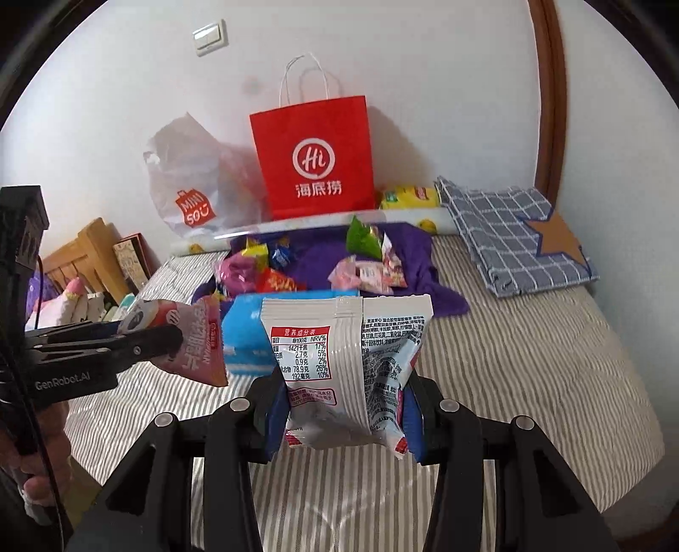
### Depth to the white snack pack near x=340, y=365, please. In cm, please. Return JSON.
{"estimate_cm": 9.2}

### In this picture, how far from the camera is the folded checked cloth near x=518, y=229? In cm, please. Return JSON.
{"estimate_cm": 41.4}

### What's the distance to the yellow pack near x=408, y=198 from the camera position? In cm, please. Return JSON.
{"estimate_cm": 53.2}

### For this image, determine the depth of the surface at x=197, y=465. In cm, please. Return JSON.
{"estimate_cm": 19.0}

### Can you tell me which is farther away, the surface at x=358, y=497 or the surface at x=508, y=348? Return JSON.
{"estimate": "surface at x=508, y=348"}

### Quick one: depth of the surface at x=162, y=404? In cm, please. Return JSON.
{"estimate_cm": 24.7}

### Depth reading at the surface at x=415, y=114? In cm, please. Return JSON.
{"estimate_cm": 47.9}

